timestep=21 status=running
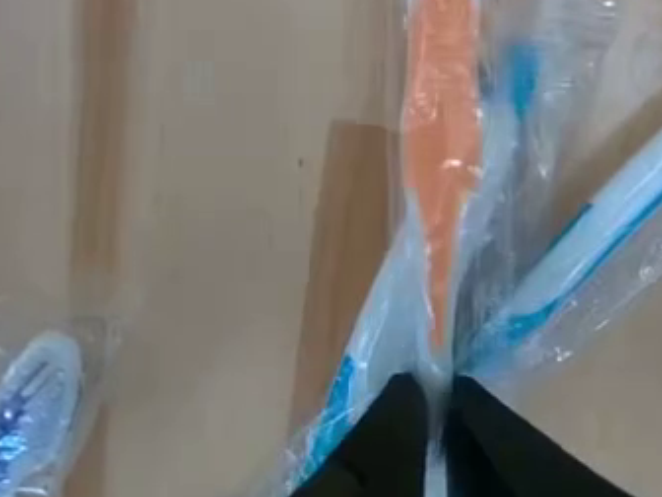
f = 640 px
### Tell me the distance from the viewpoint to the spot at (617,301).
5 inches

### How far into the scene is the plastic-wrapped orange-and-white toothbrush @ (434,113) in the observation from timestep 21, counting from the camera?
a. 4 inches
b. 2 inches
a

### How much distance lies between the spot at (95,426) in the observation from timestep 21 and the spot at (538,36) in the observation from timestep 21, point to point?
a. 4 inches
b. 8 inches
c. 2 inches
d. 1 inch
a

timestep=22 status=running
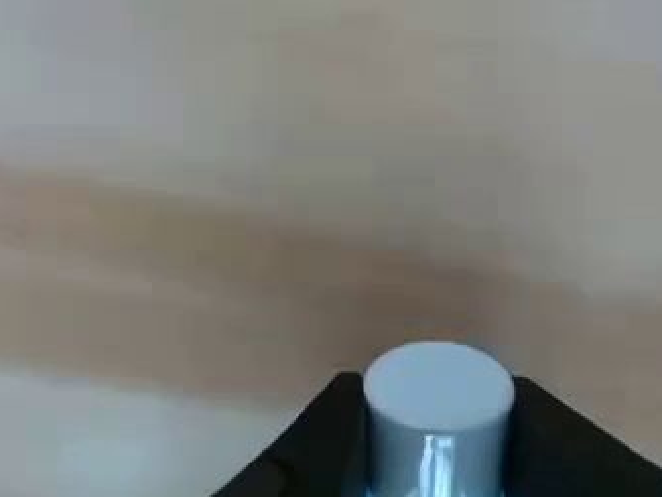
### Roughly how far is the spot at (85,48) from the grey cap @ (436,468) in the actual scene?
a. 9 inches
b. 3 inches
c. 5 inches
b

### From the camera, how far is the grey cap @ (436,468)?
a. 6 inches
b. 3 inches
b

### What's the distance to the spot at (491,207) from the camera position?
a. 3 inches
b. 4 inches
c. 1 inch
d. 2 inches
b

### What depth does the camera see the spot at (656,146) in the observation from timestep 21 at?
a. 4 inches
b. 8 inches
a

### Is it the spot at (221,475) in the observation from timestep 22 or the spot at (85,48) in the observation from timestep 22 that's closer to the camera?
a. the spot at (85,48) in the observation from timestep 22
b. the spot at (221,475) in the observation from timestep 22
a

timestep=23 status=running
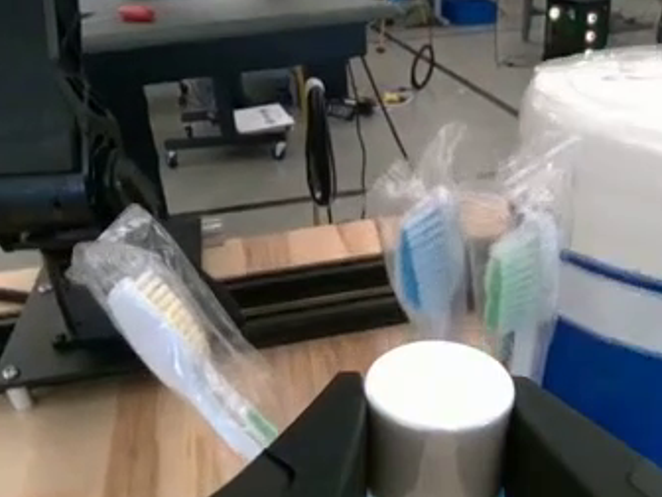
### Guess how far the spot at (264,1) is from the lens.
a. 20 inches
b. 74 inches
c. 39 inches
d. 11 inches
c

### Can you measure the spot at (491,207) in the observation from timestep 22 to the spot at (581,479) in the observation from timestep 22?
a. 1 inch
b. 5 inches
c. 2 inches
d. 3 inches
c

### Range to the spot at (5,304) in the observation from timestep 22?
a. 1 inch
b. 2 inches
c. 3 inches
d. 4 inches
d

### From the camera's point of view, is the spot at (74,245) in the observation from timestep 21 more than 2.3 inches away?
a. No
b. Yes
b

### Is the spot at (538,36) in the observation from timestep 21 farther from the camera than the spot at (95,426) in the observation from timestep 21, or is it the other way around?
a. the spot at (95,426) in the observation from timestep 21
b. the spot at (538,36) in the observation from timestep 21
a

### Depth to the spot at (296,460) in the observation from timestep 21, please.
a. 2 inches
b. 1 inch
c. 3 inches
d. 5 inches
d

